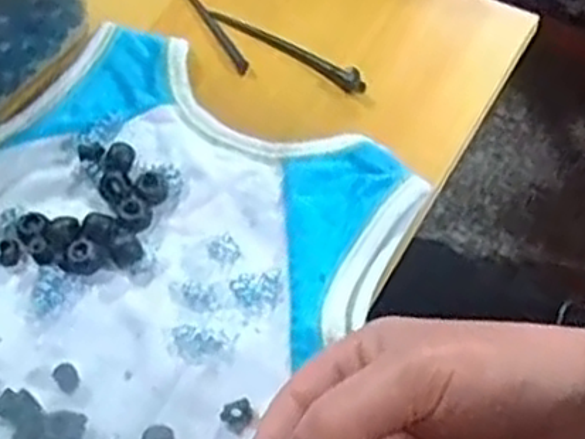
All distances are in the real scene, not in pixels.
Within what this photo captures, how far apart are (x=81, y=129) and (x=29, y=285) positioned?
0.085 metres

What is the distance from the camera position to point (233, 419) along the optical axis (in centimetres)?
37.6

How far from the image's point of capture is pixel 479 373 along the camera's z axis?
0.315 m

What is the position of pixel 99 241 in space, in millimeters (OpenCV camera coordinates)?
(-86, 10, 418)

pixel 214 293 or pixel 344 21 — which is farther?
pixel 344 21

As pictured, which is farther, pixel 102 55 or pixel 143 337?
pixel 102 55

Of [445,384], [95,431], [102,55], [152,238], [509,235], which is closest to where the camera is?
[445,384]

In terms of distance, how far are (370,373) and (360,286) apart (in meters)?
0.092

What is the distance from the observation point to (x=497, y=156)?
108.7 centimetres

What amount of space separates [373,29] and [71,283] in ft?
0.663

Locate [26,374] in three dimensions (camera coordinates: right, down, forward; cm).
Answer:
(-11.1, 6.5, 39.2)

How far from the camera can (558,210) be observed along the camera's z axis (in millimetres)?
1036

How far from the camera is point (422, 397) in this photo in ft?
1.019

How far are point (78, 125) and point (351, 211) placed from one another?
0.141 m

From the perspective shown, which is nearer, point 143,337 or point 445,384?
point 445,384

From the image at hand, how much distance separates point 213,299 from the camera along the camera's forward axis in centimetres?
40.8

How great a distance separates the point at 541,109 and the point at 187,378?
88.5 cm

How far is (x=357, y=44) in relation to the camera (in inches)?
18.87

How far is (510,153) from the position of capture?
108.7 centimetres

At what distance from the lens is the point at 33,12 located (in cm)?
44.9

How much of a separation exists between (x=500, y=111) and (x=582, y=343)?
815 mm

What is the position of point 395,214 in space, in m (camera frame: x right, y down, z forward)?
(0.047, -0.002, 0.423)

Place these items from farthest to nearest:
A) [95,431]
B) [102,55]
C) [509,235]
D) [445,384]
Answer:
[509,235] → [102,55] → [95,431] → [445,384]
